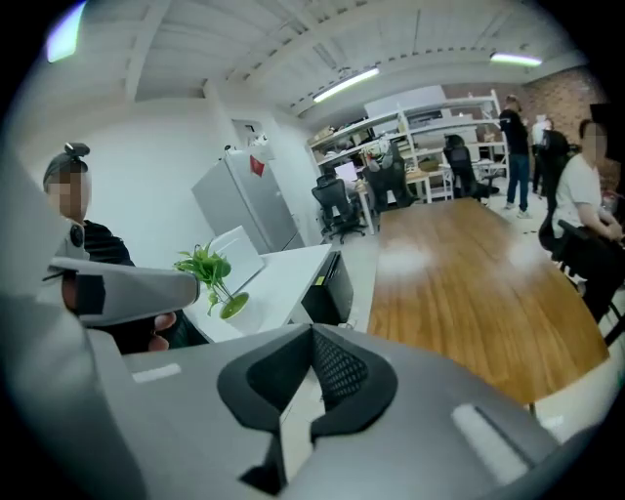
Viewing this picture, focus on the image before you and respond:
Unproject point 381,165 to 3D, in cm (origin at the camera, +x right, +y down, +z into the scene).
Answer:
(70.7, -88.9, 135.0)

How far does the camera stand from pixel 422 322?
25.2cm

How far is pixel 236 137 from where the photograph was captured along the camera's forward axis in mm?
1202

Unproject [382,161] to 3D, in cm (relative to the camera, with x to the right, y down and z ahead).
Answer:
(70.8, -91.9, 132.0)

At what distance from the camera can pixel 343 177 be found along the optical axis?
2507 mm

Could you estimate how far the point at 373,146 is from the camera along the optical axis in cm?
129.8

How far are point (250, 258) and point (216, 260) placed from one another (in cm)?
38.1

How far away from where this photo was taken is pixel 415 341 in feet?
0.745

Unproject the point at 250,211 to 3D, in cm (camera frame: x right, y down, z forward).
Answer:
(-42.9, -26.0, 93.2)

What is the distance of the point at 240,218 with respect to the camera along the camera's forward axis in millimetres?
972

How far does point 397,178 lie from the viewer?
1.443m

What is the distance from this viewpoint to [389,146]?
1.240m

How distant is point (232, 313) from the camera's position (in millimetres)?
370
